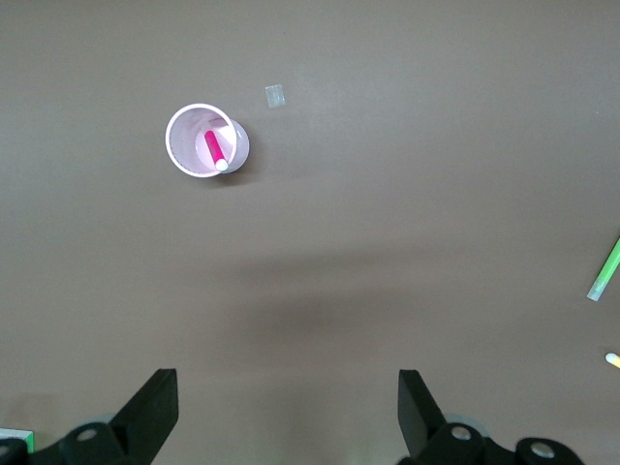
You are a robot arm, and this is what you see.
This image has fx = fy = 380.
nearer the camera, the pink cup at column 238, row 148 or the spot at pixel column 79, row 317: The pink cup at column 238, row 148
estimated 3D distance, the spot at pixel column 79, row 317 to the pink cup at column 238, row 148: 15.7 in
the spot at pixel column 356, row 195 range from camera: 22.5 in
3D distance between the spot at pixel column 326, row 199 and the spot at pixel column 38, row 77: 18.3 in
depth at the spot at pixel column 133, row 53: 21.3 in
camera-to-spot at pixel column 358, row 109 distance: 21.6 in
